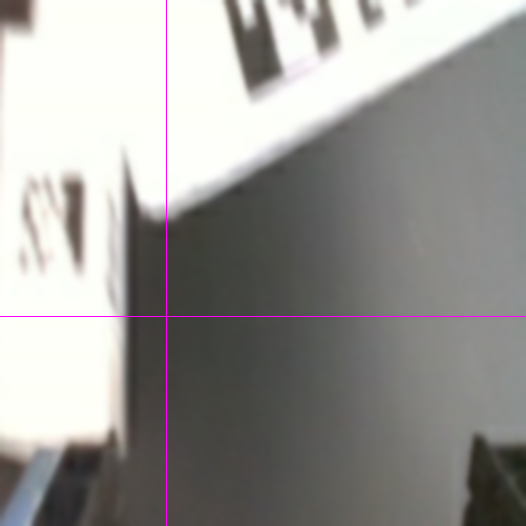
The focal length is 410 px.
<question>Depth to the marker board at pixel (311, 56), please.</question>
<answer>7 inches</answer>
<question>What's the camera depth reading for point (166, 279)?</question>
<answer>6 inches</answer>
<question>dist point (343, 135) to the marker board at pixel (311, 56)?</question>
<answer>1 inch</answer>
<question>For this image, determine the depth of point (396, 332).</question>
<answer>7 inches</answer>
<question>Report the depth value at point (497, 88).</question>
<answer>8 inches</answer>
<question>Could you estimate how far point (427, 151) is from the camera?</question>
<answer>7 inches</answer>
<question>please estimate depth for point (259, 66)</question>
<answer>7 inches</answer>
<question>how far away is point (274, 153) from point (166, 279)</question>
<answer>2 inches</answer>
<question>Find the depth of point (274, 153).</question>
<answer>7 inches</answer>
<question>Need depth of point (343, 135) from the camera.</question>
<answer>7 inches</answer>
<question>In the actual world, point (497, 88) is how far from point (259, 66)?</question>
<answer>5 inches</answer>
